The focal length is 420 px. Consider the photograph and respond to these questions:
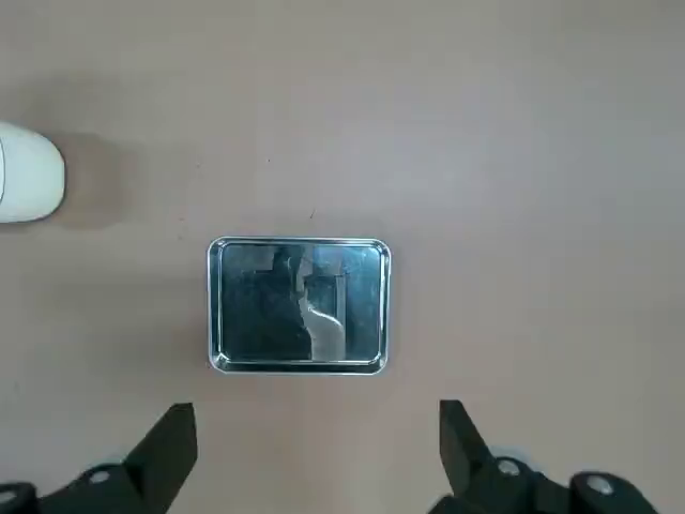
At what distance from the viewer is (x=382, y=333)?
2.047ft

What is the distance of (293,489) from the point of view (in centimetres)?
65.1

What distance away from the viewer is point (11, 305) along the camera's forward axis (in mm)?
613

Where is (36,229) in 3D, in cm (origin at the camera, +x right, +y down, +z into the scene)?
(-45.0, -4.3, 60.3)

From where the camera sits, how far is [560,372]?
2.096ft

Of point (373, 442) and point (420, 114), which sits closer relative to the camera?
point (420, 114)

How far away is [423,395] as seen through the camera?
2.098ft

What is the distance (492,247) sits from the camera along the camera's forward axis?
61.8 cm

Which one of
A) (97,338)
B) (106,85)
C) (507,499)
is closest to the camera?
(507,499)

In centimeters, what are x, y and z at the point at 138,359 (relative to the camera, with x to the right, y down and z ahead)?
(-31.2, 15.2, 62.6)

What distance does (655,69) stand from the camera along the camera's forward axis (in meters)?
0.594

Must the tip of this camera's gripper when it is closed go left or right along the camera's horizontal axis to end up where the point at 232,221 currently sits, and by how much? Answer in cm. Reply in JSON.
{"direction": "left", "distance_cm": 15.5}

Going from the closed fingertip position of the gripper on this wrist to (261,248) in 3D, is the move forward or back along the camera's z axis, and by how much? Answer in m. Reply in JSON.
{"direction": "forward", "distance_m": 0.451}

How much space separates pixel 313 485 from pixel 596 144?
0.676 meters

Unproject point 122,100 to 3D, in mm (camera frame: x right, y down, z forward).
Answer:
(-316, -227, 587)

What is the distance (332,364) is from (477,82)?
18.28 inches

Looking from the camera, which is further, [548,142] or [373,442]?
[373,442]

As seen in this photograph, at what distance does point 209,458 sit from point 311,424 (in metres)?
0.170

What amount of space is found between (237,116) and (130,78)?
6.27 inches

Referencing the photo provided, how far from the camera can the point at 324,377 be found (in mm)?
634

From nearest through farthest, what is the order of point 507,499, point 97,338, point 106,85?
point 507,499
point 106,85
point 97,338

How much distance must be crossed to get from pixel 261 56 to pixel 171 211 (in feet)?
0.844

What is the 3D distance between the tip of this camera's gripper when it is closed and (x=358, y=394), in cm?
50.7

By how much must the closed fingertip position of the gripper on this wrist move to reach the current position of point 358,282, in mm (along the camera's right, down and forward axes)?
(29, -20, 459)

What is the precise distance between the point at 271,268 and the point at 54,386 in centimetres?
38.1

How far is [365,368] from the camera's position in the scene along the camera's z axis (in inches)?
24.62
